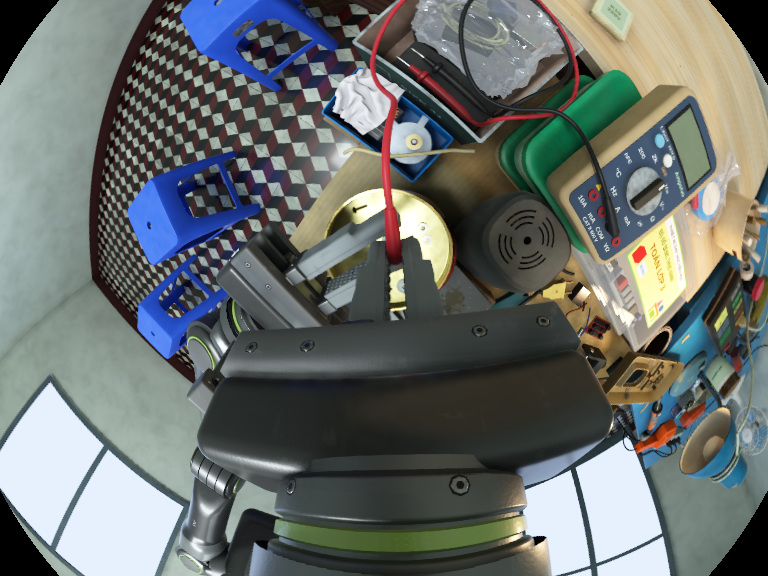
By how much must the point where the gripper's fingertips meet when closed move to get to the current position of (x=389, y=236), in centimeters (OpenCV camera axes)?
(-0.4, -0.6, -2.4)

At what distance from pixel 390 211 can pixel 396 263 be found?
0.103 feet

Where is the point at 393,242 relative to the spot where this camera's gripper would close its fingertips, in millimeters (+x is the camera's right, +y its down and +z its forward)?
(-2, -3, -22)

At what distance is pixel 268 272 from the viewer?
15.9 centimetres

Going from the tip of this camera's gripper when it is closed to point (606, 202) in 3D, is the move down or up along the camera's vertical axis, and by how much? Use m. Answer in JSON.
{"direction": "up", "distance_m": 0.039}

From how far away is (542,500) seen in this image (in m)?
1.827

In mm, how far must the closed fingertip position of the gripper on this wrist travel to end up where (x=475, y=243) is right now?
102

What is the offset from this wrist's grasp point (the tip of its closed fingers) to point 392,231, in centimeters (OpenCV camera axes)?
(-0.3, -0.8, -2.6)

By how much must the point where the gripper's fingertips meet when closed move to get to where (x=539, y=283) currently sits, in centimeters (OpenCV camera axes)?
(14.4, 1.7, 6.1)

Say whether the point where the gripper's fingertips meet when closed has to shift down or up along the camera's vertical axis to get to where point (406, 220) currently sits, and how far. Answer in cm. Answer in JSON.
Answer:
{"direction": "up", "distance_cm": 4.8}

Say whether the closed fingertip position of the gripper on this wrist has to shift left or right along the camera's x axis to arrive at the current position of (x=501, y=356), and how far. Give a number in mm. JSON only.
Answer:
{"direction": "right", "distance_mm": 23}

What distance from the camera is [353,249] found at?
0.163 m

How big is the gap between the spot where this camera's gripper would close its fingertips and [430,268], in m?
0.044

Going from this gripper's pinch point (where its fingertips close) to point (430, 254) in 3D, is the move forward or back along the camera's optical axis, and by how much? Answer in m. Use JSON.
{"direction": "forward", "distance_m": 0.118}

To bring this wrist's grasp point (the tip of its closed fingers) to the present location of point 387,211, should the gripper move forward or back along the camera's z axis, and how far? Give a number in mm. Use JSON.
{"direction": "back", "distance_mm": 31}

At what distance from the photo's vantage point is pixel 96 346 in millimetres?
1129

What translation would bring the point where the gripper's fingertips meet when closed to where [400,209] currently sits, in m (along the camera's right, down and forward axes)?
(0.010, -0.059, 0.098)

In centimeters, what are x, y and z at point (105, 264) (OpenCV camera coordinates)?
(-241.7, -20.4, 133.3)
